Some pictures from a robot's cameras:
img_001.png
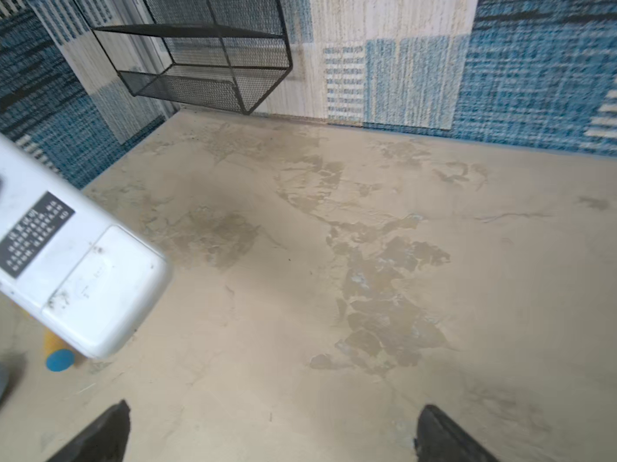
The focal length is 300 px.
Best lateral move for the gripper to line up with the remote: left.
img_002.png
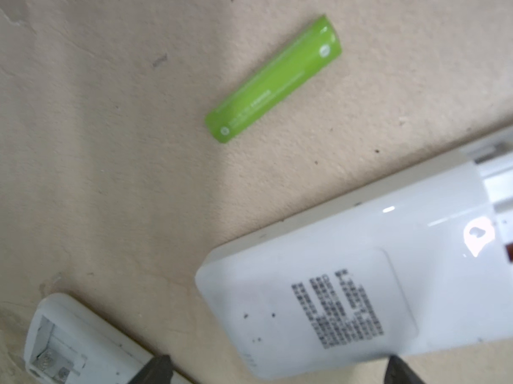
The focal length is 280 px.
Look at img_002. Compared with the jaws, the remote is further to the right in the image.
